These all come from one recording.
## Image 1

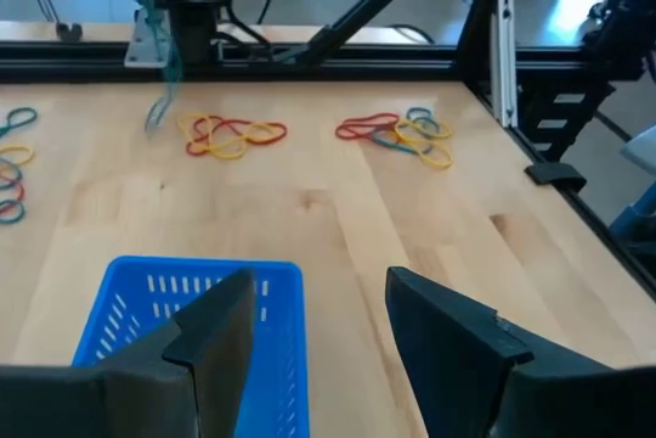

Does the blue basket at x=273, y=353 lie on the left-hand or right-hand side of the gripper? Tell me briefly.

Confirmed: left.

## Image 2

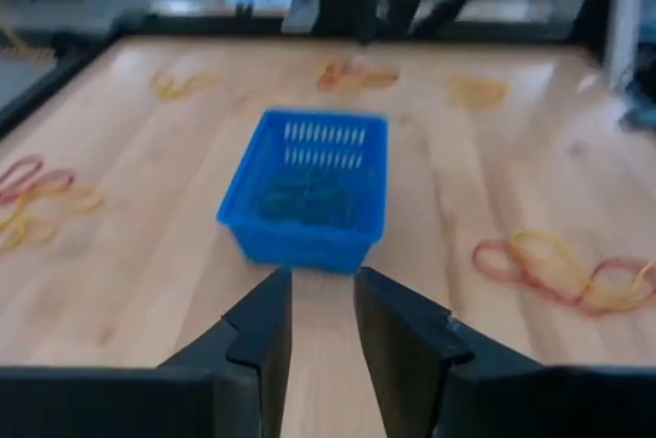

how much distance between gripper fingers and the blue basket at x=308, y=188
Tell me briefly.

About 25.0 cm straight-line.

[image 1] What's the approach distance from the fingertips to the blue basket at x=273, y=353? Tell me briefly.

That'd be 11.3 cm.

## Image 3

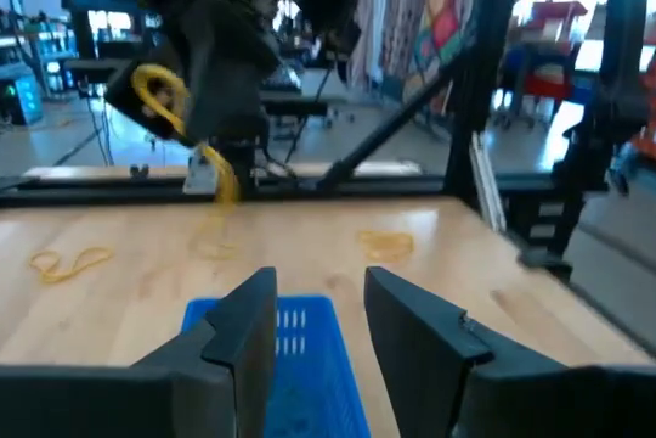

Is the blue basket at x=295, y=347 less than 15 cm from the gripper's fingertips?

no

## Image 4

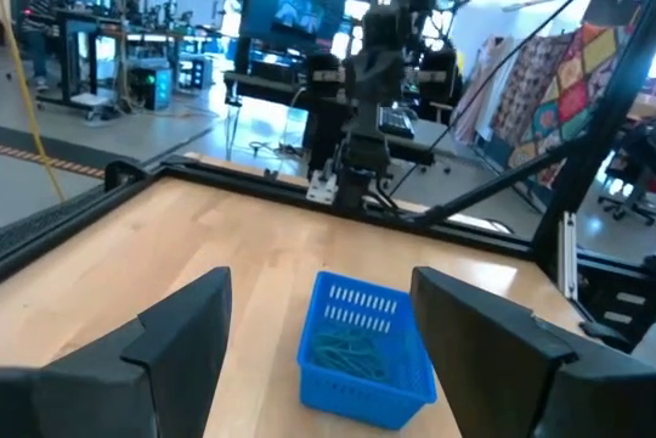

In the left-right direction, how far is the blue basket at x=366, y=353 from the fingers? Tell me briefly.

My estimate is 7.0 cm to the right.

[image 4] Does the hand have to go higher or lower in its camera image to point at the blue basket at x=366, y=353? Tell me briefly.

Should be down.

